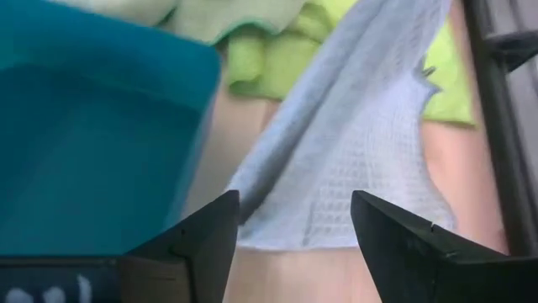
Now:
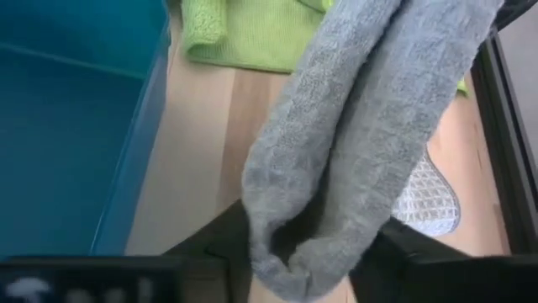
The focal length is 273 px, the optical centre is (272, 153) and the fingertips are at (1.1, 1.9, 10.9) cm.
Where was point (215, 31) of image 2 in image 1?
[253, 71]
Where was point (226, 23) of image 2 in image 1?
[262, 64]
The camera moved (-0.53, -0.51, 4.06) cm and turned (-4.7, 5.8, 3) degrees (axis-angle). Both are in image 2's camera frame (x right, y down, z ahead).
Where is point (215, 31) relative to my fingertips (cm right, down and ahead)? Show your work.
Same point in image 1: (253, 71)
Lens distortion: small, but the point shifts too little to triangulate reliably
Depth by eye ≈ 19.3 cm
Right of the camera = (x − centre x) × depth / focal length = (215 − 272) × 19.3 / 273 = -4.0 cm
Down from the camera = (y − centre y) × depth / focal length = (31 − 153) × 19.3 / 273 = -8.6 cm
Offset = (right, down, depth) − fingertips = (-4.0, -8.6, 19.3) − (1.1, 1.9, 10.9) = (-5.1, -10.5, 8.4) cm
Between the fingers? no
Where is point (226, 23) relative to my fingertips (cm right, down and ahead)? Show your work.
Same point in image 1: (262, 64)
Lens distortion: small
Corrected for the turn = (262, 64) rotated by (4.7, -5.8, -3) degrees = (228, 39)
Disparity in y = 39 − 23 = 16 px
Pixels from centre = 39 − 153 = -114 px
Depth = (focal length × move down − pixels from centre × move ahead) / disparity = (273 × (-0.51) − (-114) × 4.06) / 16 = (-139.23 − (-462.84)) / 16 = 323.61 / 16 = 20.2 cm
Right of the camera = (x − centre x) × depth / focal length = (226 − 272) × 20.2 / 273 = -3.4 cm
Down from the camera = (y − centre y) × depth / focal length = (23 − 153) × 20.2 / 273 = -9.6 cm
Offset = (right, down, depth) − fingertips = (-3.4, -9.6, 20.2) − (1.1, 1.9, 10.9) = (-4.5, -11.5, 9.3) cm
Between the fingers? no
